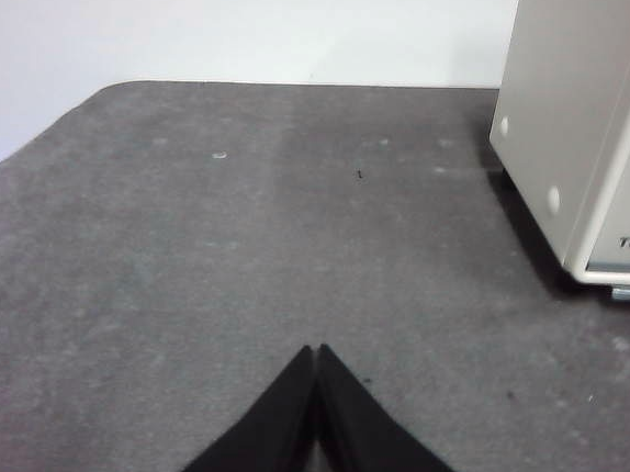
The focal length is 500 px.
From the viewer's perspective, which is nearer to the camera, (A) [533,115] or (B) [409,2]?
(A) [533,115]

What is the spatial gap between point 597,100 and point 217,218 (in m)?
0.28

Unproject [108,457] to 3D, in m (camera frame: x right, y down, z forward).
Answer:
(-0.096, 0.102, 0.231)

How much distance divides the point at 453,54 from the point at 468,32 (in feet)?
0.10

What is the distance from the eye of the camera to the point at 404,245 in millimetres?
378

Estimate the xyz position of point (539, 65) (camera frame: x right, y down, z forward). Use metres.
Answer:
(0.158, -0.120, 0.352)

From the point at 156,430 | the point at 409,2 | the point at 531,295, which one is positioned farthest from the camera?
the point at 409,2

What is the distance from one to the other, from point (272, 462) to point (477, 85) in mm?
723

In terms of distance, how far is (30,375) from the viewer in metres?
0.27

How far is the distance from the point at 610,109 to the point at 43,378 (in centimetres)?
33.1

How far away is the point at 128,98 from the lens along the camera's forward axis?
668mm

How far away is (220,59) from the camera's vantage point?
0.70 metres

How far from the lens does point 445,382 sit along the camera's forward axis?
26.8 centimetres

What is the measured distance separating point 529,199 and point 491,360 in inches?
5.46

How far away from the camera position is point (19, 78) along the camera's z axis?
723mm

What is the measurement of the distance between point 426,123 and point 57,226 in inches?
16.12

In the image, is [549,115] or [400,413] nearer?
[400,413]

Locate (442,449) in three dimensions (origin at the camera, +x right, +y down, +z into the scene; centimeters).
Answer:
(6.0, 10.1, 23.5)

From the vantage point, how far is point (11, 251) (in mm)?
369

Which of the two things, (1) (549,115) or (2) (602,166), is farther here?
(1) (549,115)

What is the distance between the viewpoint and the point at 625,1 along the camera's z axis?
246 mm

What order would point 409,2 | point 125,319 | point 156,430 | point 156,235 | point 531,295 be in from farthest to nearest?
point 409,2
point 156,235
point 531,295
point 125,319
point 156,430

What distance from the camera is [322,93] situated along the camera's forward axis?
0.69 m
